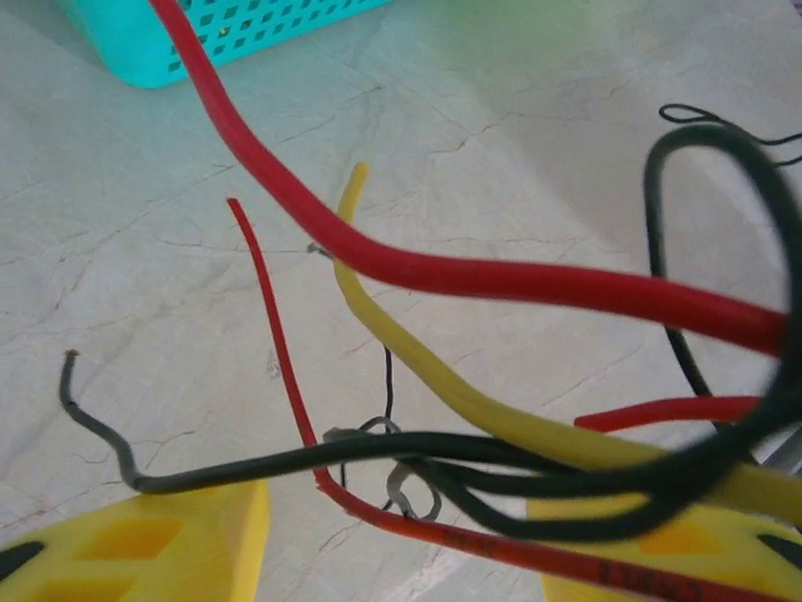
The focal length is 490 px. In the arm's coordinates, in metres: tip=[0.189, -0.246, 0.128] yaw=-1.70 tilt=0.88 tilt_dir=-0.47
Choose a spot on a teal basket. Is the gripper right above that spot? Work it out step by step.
Teal basket: pixel (127, 31)
Where the gripper would land: (398, 489)
Offset right in the image ≈ -0.077 m
Offset up in the image ≈ 0.153 m
Image right, in the arm's axes = (cos(yaw), sin(yaw)) = (cos(-1.70), sin(-1.70)) = (-0.129, -0.992)
Image up, in the arm's axes = (-sin(yaw), cos(yaw)) = (0.992, -0.129)
Move = offset right × image right + offset up × image up = -0.077 × (-0.129, -0.992) + 0.153 × (0.992, -0.129) = (0.162, 0.057) m
Goal = tip + move = (0.189, -0.246) + (0.162, 0.057) = (0.351, -0.189) m
Distance to move = √(0.162² + 0.057²) = 0.172 m
Lined up (within 0.02 m)? 0.172 ≥ 0.02, so no
